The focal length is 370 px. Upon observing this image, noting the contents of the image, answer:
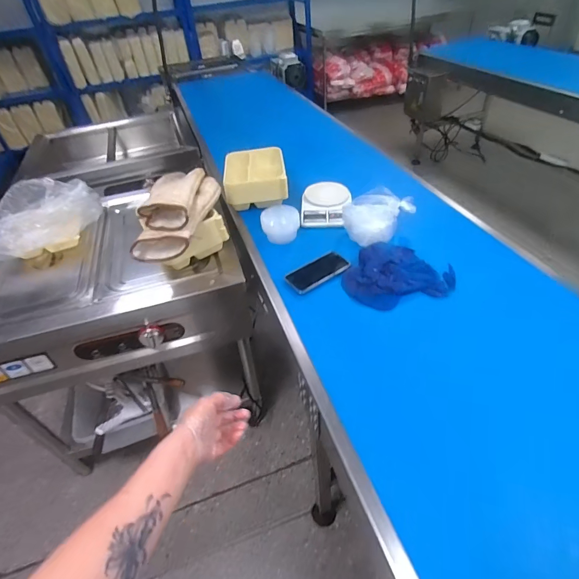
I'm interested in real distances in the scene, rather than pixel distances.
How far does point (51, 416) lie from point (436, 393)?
1.645 metres

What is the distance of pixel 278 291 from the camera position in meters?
0.860

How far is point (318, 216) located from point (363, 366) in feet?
1.564

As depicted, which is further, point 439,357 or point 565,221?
point 565,221

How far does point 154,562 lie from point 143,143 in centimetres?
206.1

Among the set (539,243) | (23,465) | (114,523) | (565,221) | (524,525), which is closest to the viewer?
(114,523)

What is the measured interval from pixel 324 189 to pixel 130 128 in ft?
5.062

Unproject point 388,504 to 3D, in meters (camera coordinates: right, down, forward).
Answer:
(0.183, 0.398, 0.686)

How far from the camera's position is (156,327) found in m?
1.008

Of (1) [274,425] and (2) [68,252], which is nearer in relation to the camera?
(2) [68,252]

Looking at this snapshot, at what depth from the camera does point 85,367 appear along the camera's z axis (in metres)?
0.999

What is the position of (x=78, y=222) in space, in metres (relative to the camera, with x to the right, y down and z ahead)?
(-0.658, -0.210, 1.153)

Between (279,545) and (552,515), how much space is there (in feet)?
2.791

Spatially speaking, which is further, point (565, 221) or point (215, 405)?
point (565, 221)

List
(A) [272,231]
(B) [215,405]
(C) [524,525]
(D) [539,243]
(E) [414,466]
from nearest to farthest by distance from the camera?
(B) [215,405]
(C) [524,525]
(E) [414,466]
(A) [272,231]
(D) [539,243]

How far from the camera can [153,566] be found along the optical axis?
113.4 centimetres

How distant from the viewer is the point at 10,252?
105.3 cm

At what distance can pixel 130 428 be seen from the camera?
1.176 m

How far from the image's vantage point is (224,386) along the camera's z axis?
71.87 inches

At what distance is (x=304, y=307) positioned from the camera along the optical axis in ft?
2.718

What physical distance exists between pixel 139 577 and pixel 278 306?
0.978 m

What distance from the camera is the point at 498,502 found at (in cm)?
61.3

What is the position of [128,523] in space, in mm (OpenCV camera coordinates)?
(-145, 212, 335)
